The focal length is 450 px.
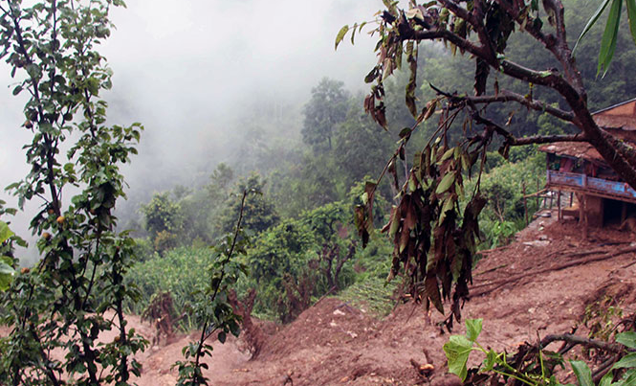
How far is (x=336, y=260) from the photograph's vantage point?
9.76m

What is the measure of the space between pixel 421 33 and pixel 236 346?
239 inches

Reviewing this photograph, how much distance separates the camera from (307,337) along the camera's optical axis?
20.2 ft

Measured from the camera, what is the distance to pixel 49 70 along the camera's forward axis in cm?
246

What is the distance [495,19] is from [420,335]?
384cm

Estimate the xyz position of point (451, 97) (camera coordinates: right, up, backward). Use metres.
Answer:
(0.45, 0.32, -1.51)

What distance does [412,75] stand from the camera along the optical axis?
1680 millimetres

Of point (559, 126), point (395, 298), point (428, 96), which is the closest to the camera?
point (395, 298)

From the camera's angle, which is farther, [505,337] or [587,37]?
[587,37]

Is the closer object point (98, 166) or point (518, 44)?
point (98, 166)

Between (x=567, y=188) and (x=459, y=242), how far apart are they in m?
7.52

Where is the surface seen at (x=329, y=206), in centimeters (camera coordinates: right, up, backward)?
(26, -30, -994)

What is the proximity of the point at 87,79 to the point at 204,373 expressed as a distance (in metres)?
4.46

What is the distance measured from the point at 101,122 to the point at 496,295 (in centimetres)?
528

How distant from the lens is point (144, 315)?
8.37 m

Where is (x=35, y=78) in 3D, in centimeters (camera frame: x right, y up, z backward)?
(-144, 58, -241)

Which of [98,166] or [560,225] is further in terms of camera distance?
[560,225]

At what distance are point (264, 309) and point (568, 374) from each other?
663 centimetres

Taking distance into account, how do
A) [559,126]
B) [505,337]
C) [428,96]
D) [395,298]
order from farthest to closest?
[428,96]
[559,126]
[395,298]
[505,337]

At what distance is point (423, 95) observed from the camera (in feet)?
81.4

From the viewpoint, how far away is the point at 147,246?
704 inches

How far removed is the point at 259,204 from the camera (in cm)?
1627

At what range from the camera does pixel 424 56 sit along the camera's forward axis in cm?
3619
